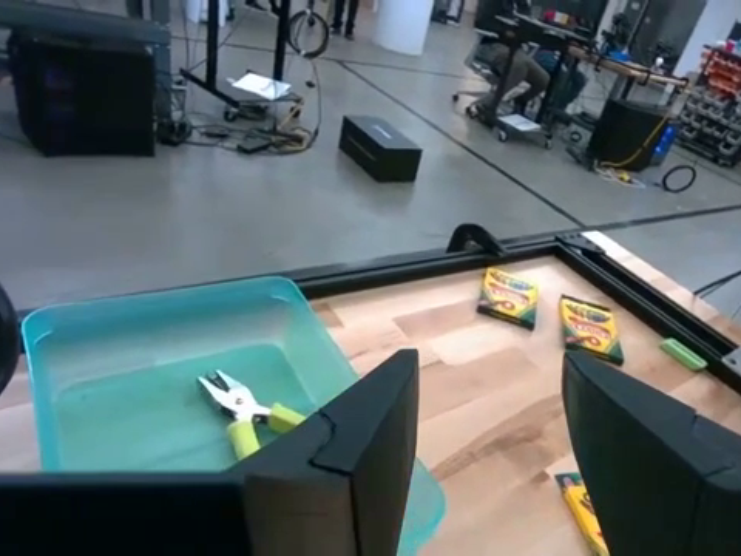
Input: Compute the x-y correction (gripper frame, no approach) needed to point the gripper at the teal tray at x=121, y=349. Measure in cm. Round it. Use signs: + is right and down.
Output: [-27, 13]
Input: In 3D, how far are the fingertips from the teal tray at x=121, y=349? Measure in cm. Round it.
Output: 39
